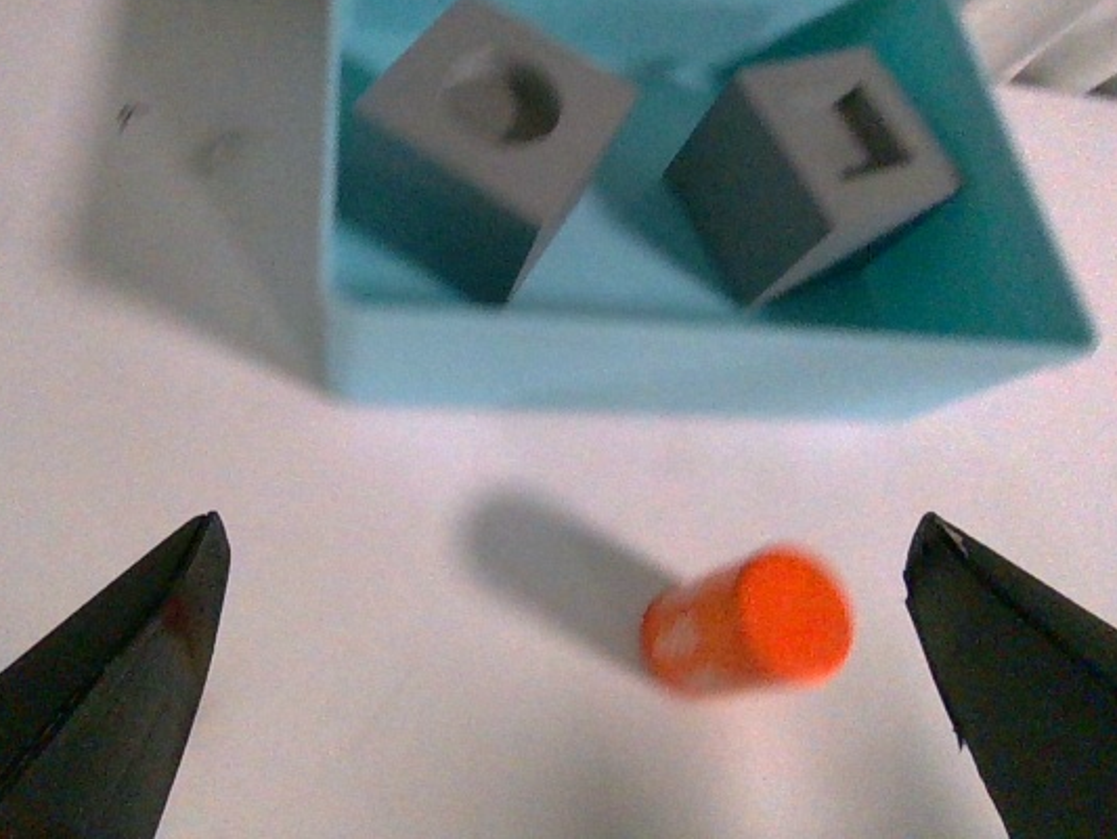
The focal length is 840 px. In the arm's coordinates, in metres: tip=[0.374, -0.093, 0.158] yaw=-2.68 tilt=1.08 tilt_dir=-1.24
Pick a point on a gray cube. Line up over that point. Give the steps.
Gray cube: pixel (814, 158)
Going straight down, the gripper lands at: (324, 741)
Error right in the picture ≈ 0.181 m
Error up in the picture ≈ 0.234 m
Picture right, in the arm's axes = (cos(yaw), sin(yaw)) = (cos(-2.68), sin(-2.68)) = (-0.895, -0.445)
Picture up, in the arm's axes = (-sin(yaw), cos(yaw)) = (0.445, -0.895)
Move = error right · picture right + error up · picture up = 0.181 · (-0.895, -0.445) + 0.234 · (0.445, -0.895) = (-0.058, -0.290) m
New position = tip + move = (0.374, -0.093) + (-0.058, -0.290) = (0.316, -0.383) m
Distance to move = √((-0.058)² + (-0.290)²) = 0.296 m
Lined up before moving (within 0.02 m)? 0.296 ≥ 0.02, so no
